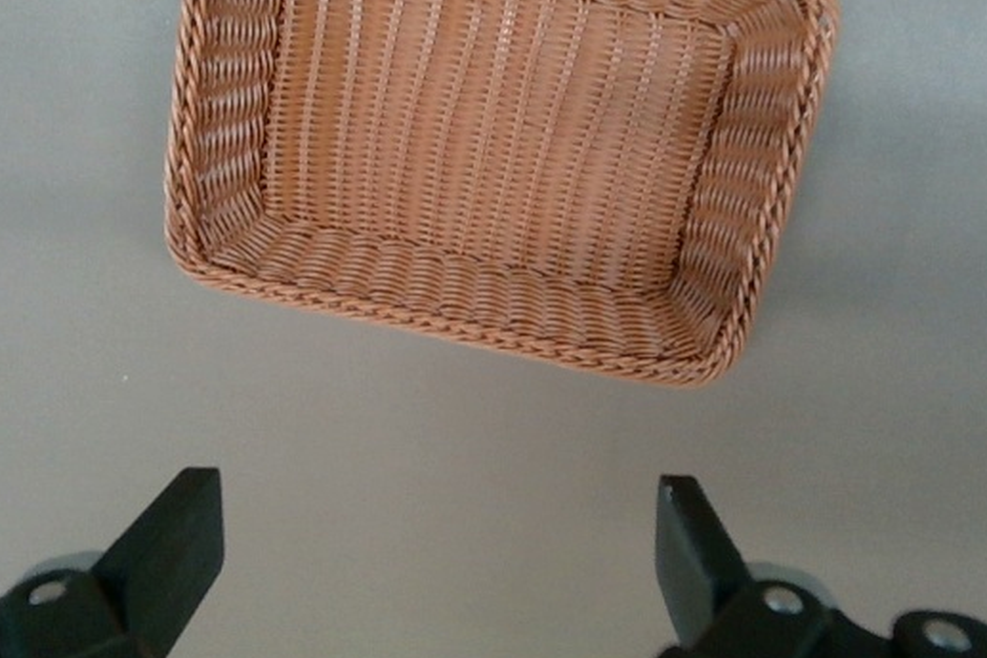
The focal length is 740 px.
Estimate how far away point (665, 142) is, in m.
0.457
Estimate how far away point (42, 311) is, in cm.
50.9
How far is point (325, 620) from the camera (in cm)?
56.7
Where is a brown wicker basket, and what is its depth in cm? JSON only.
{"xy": [483, 117], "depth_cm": 45.9}
